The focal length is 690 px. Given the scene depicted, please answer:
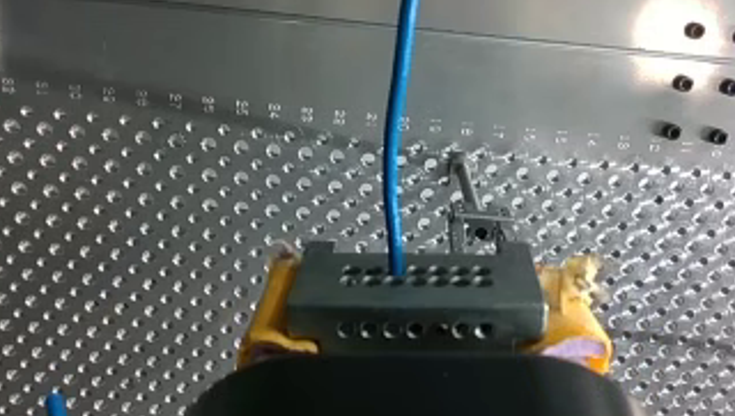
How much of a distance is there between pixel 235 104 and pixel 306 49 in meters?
0.056

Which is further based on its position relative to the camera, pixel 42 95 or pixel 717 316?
pixel 717 316

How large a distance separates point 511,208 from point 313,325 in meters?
0.345

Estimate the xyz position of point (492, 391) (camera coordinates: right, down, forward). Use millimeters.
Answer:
(15, 22, 82)

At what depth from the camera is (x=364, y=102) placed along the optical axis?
429 millimetres

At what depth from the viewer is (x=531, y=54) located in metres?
0.414

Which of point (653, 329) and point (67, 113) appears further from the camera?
point (653, 329)

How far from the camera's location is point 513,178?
1.443 feet

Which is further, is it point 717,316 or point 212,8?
point 717,316

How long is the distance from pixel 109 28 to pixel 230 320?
201mm

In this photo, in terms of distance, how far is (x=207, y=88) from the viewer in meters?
0.431

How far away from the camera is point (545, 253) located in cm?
45.7

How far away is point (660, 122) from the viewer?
42.4cm

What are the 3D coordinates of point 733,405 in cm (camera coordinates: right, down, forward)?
(27.2, 14.6, 49.0)

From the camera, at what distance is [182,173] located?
452mm

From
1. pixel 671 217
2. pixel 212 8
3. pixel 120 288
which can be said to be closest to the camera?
pixel 212 8

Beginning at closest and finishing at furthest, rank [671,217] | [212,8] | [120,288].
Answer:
[212,8] < [671,217] < [120,288]

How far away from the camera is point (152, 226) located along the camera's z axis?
463 mm

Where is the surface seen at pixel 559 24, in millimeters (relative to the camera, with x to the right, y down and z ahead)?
(114, -109, 408)

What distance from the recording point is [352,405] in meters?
0.081

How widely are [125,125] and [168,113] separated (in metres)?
0.029

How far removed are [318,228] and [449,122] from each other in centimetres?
11.1

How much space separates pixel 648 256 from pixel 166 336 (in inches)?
13.29
